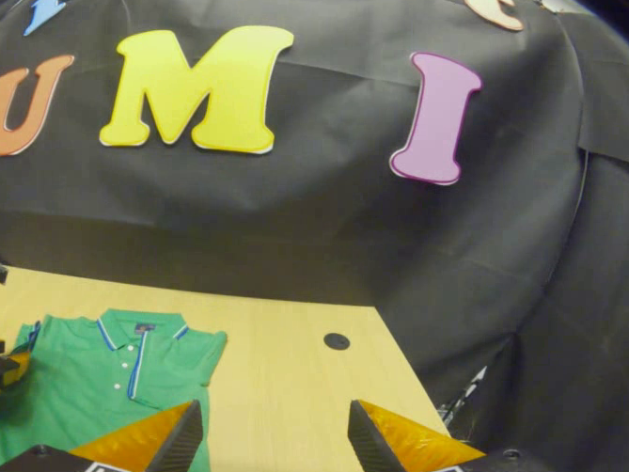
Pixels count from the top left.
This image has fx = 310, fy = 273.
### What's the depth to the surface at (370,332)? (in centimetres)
~61.9 centimetres

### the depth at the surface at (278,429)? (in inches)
~12.7 inches

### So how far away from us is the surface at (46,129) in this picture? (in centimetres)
~42.0 centimetres

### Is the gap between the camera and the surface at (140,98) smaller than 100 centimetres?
yes

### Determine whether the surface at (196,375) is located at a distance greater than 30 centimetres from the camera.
yes

